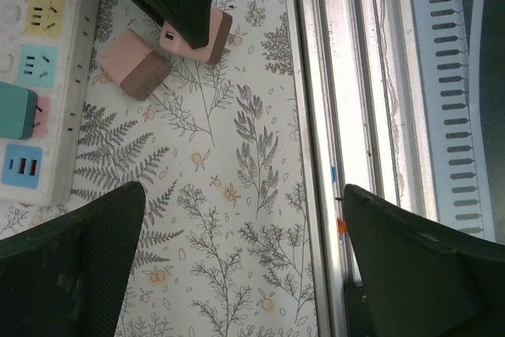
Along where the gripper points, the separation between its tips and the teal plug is 88 millimeters.
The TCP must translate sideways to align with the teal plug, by 172 millimeters left.
